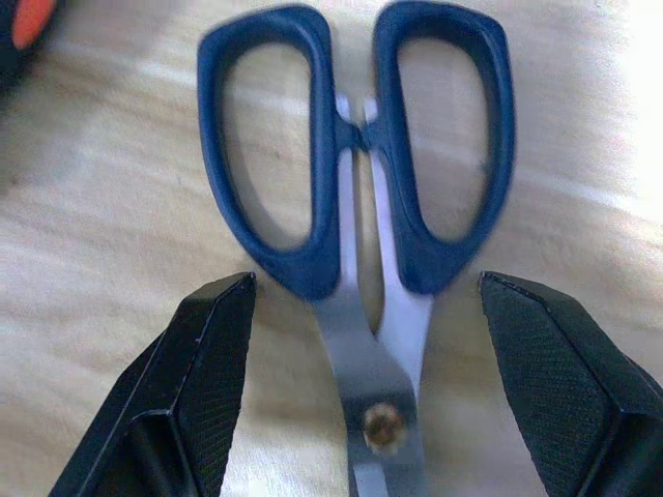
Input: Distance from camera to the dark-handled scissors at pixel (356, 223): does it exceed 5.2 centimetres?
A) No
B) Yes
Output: B
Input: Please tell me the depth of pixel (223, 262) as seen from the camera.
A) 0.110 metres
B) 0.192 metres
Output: A
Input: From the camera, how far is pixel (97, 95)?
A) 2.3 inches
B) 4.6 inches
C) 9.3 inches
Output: B
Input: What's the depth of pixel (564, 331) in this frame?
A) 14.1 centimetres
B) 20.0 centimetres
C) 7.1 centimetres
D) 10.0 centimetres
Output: C
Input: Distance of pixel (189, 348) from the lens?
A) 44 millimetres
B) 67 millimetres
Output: B
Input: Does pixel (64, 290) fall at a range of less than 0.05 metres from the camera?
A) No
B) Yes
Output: A
